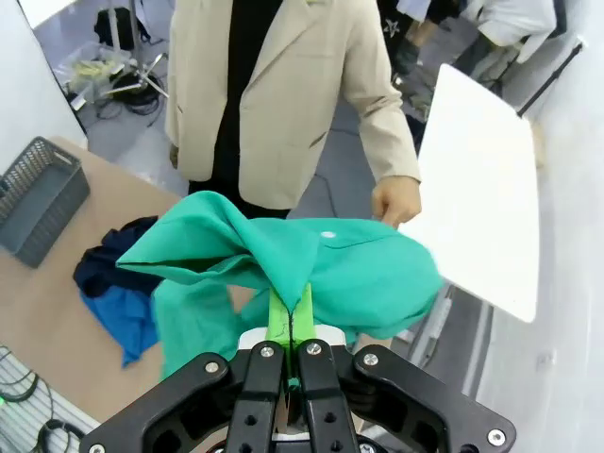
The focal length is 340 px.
Say the depth of the spot at (494, 146). (Unit: metres) Reply in plain English.
=> The estimated depth of the spot at (494, 146) from the camera is 1.29 m.
Quick check: how far is the spot at (494, 146) from the spot at (569, 207)? (Unit: metres) Reply in plain English.
=> Measured point to point, the spot at (494, 146) and the spot at (569, 207) are 0.77 m apart.
Which of the spot at (449, 374) and the spot at (590, 292) is the camera farther from? Reply in plain English.
=> Of the spot at (449, 374) and the spot at (590, 292), the one with the larger depth is the spot at (449, 374).
Give me the difference in range between the spot at (411, 60) and the spot at (569, 207), the first being farther. (Unit: metres) Reply in plain English.
=> Relative to the camera, the spot at (411, 60) is deeper than the spot at (569, 207) by 0.97 m.
For the log: distance between the spot at (590, 292) and the spot at (449, 374)? (Unit: metres) Reply in plain English.
=> In the real scene, the spot at (590, 292) and the spot at (449, 374) are separated by 0.93 m, point to point.
